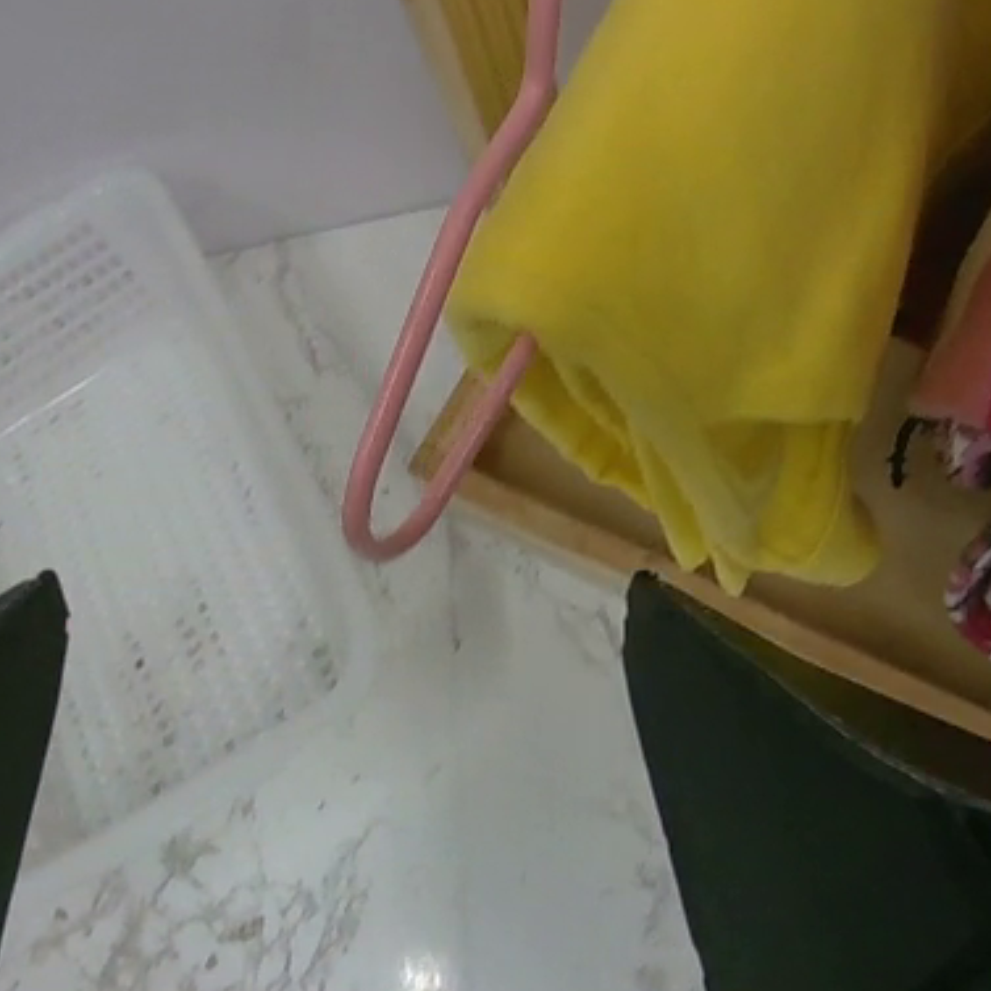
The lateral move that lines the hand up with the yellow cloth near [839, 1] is 94 mm to the right.
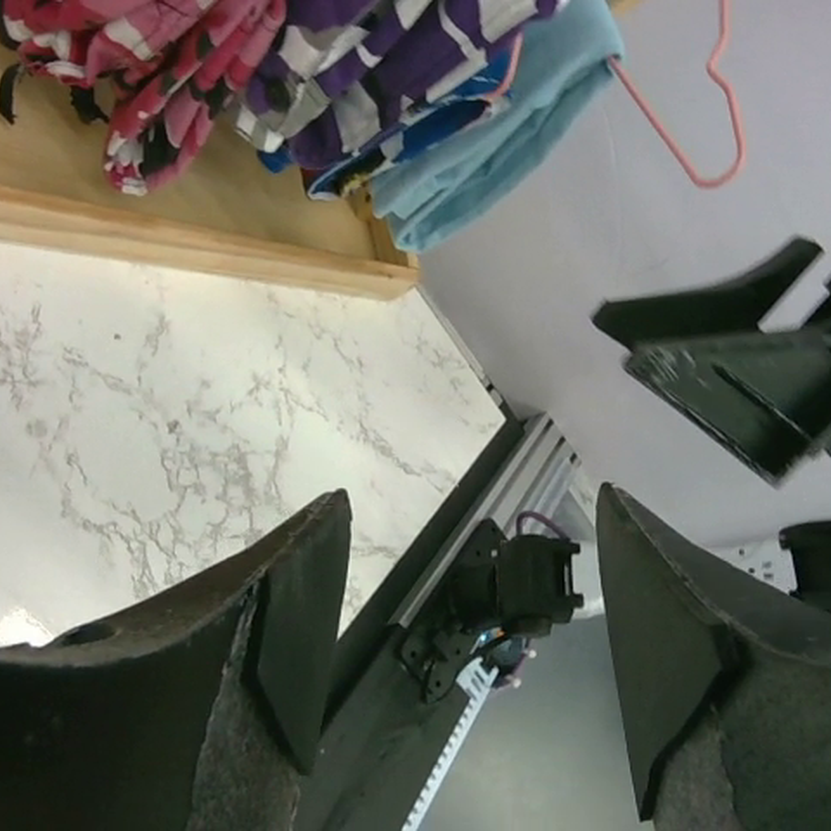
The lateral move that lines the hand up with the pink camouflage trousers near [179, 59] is 175 mm to the left.
